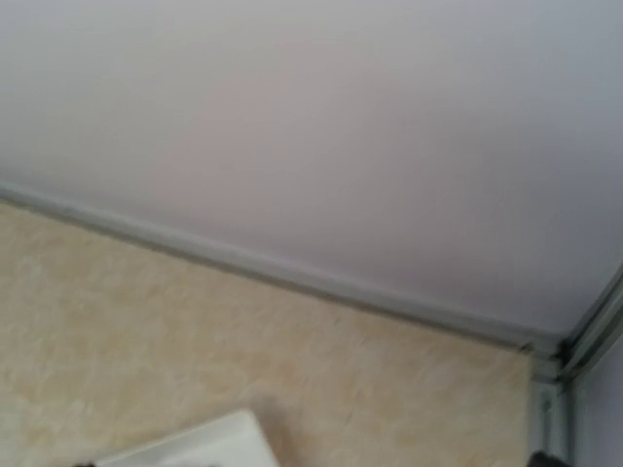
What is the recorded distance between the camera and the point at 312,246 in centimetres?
54.1

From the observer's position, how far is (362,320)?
50.3 centimetres

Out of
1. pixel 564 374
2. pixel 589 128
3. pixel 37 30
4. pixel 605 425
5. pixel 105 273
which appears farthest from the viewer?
pixel 105 273

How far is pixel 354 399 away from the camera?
0.439 meters

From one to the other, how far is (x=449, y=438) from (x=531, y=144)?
10.32 inches

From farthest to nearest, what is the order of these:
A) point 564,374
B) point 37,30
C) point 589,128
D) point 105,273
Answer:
point 105,273 > point 564,374 > point 37,30 > point 589,128

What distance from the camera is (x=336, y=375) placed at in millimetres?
456

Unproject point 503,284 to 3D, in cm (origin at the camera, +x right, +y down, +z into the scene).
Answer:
(20.3, 5.2, 49.1)

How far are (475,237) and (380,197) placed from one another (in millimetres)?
100

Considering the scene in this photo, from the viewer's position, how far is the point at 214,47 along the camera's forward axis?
410mm

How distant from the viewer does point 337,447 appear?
0.404m

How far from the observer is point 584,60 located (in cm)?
32.1

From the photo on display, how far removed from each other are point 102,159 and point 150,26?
19.5cm

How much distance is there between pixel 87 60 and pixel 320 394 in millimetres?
397

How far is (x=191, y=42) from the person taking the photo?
1.355 ft

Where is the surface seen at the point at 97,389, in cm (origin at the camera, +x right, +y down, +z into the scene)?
(-19.3, 14.4, 42.8)

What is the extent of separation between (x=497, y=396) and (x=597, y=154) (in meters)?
0.239

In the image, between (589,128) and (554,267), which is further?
(554,267)

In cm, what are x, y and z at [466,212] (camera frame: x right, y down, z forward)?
(14.7, -2.0, 44.5)

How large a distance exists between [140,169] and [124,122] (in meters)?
0.062

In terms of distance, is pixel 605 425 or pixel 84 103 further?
pixel 84 103

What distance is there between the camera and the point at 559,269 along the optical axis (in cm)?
45.3

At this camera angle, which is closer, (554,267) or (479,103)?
(479,103)
